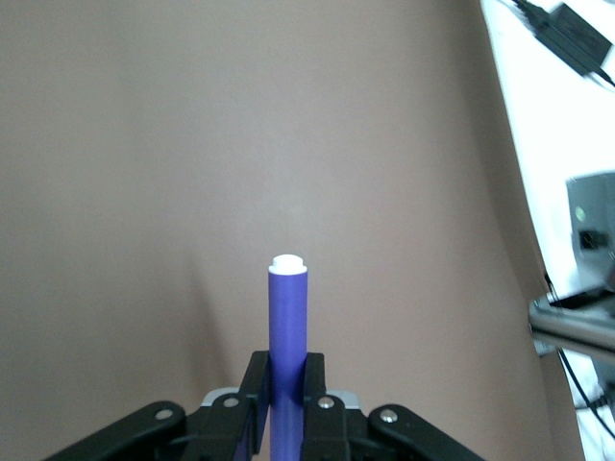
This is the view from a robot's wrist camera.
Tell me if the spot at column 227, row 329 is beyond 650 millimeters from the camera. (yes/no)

no

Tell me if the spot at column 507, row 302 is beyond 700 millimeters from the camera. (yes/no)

no

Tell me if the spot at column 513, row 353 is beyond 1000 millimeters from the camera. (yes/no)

no

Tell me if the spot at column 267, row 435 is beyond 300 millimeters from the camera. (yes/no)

no

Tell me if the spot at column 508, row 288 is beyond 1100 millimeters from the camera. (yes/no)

no

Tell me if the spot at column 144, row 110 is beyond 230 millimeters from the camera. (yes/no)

yes

